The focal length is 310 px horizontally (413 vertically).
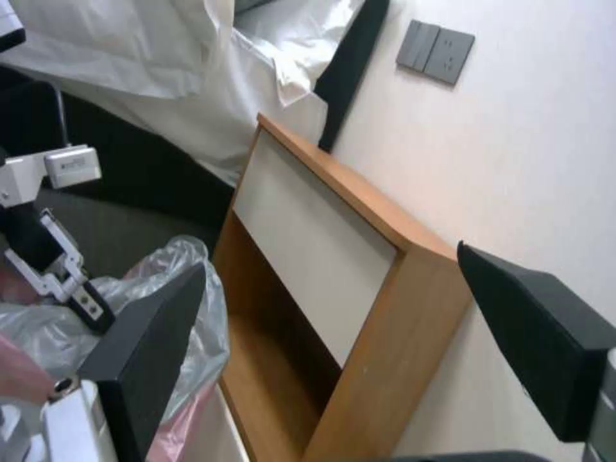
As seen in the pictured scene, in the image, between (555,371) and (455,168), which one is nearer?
(555,371)

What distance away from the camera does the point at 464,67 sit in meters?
0.708

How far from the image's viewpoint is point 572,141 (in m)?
0.567

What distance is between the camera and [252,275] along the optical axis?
0.792m

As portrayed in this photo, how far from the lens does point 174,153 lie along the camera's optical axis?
0.629m

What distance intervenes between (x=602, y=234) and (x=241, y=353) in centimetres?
72.2

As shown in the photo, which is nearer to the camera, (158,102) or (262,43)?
(158,102)

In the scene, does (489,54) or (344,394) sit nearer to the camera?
(344,394)

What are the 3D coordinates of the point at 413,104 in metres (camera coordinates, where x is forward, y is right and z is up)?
(0.791, 0.270, 0.245)

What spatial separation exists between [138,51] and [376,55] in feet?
2.040

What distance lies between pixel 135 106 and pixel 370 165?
582mm

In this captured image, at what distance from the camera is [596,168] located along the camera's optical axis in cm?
54.1

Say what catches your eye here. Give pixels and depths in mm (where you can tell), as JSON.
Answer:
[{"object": "bag", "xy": [214, 327]}, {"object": "table", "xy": [359, 198], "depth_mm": 463}]

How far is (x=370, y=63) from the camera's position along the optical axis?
0.881 m

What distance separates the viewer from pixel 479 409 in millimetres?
645

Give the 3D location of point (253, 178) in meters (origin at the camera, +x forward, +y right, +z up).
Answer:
(0.675, -0.119, 0.087)

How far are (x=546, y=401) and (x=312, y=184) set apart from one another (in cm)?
48.4

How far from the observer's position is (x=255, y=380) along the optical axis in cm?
67.3
